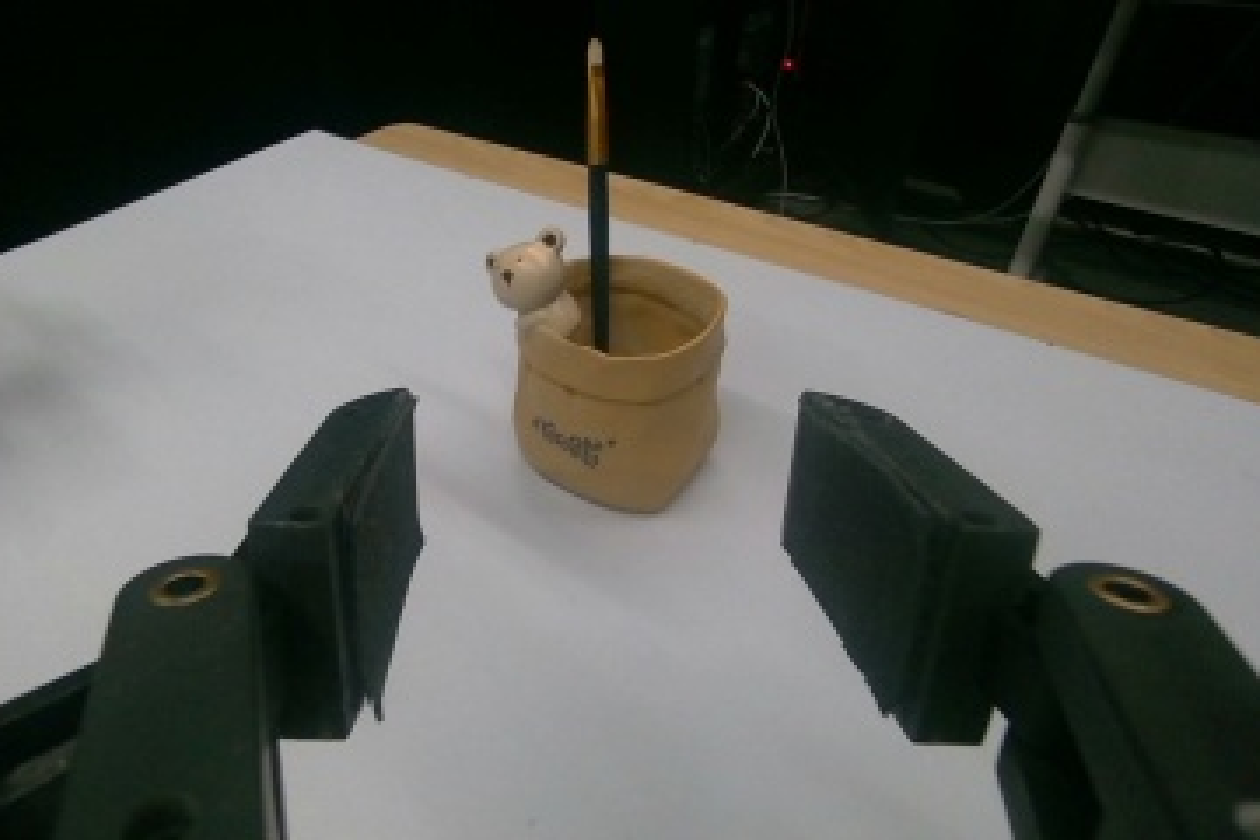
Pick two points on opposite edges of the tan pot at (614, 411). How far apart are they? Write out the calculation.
Real span ≈ 10.0 cm
Edge pixels: (608, 504), (628, 256)
Span in the image = sqrt((628 - 608)^2 + (504 - 256)^2) = 249 px
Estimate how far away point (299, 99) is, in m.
0.998
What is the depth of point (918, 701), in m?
0.077
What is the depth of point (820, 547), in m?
0.094
